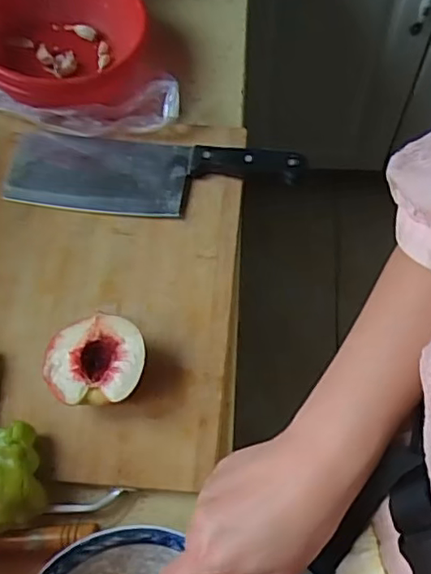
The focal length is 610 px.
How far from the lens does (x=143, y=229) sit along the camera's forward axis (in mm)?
560

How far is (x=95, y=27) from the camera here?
0.623 m

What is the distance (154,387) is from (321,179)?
0.767 meters

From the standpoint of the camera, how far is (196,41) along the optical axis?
645 millimetres

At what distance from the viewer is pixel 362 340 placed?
34.2cm

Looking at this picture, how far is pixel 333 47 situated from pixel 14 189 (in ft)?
2.564

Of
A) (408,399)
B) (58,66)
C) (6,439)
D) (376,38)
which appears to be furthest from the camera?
(376,38)

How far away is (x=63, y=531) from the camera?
1.519ft

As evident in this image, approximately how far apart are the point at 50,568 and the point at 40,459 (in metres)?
0.090

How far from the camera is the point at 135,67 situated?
1.863 ft

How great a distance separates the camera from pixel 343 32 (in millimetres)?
1103

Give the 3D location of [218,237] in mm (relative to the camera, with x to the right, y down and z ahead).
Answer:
(3, -44, 559)

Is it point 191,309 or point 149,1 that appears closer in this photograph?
point 191,309

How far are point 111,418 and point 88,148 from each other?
0.837ft

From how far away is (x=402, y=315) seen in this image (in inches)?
13.10

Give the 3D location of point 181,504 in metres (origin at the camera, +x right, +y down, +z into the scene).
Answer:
(-0.028, 0.176, 0.484)

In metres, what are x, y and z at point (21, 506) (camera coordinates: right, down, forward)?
(-0.146, 0.165, 0.455)

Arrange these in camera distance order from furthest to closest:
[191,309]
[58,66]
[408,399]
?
[58,66]
[191,309]
[408,399]

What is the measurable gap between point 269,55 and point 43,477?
88.8 cm

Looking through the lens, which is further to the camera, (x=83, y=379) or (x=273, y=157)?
(x=273, y=157)

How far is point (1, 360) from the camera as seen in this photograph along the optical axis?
0.514 metres

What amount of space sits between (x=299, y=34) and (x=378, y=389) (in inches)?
35.27

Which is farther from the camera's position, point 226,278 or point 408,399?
point 226,278
